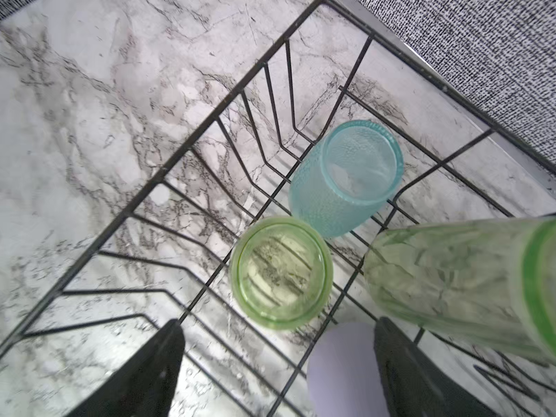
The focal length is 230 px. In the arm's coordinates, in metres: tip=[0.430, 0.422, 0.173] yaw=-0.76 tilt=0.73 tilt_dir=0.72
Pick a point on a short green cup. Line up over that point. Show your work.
Short green cup: pixel (281, 272)
Spot straight below the gripper: (269, 312)
Offset right in the image ~ 0.007 m
Offset up in the image ~ 0.020 m
Image right, in the arm's axes = (cos(yaw), sin(yaw)) = (cos(-0.76), sin(-0.76)) = (0.725, -0.689)
Image up, in the arm's axes = (-sin(yaw), cos(yaw)) = (0.689, 0.725)
Move = offset right * image right + offset up * image up = 0.007 * (0.725, -0.689) + 0.020 * (0.689, 0.725) = (0.019, 0.010) m
Goal = tip + move = (0.430, 0.422) + (0.019, 0.010) = (0.449, 0.432) m
Distance to move = sqrt(0.019**2 + 0.010**2) = 0.021 m
Lined up before the move (within 0.02 m)? 0.021 >= 0.02, so no
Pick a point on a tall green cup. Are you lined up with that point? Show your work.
Tall green cup: pixel (477, 289)
Spot straight below the gripper: (269, 312)
Offset right in the image ~ 0.103 m
Offset up in the image ~ 0.012 m
Image right, in the arm's axes = (cos(yaw), sin(yaw)) = (cos(-0.76), sin(-0.76)) = (0.725, -0.689)
Image up, in the arm's axes = (-sin(yaw), cos(yaw)) = (0.689, 0.725)
Move = offset right * image right + offset up * image up = 0.103 * (0.725, -0.689) + 0.012 * (0.689, 0.725) = (0.083, -0.062) m
Goal = tip + move = (0.430, 0.422) + (0.083, -0.062) = (0.513, 0.360) m
Distance to move = sqrt(0.083**2 + (-0.062)**2) = 0.104 m
Lined up (within 0.02 m)? 0.104 >= 0.02, so no
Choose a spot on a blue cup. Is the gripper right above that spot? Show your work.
Blue cup: pixel (344, 180)
Spot straight below the gripper: (269, 312)
Offset right in the image ~ 0.046 m
Offset up in the image ~ 0.072 m
Image right, in the arm's axes = (cos(yaw), sin(yaw)) = (cos(-0.76), sin(-0.76)) = (0.725, -0.689)
Image up, in the arm's axes = (-sin(yaw), cos(yaw)) = (0.689, 0.725)
Move = offset right * image right + offset up * image up = 0.046 * (0.725, -0.689) + 0.072 * (0.689, 0.725) = (0.083, 0.021) m
Goal = tip + move = (0.430, 0.422) + (0.083, 0.021) = (0.513, 0.443) m
Distance to move = sqrt(0.083**2 + 0.021**2) = 0.086 m
Lined up (within 0.02 m)? 0.086 >= 0.02, so no
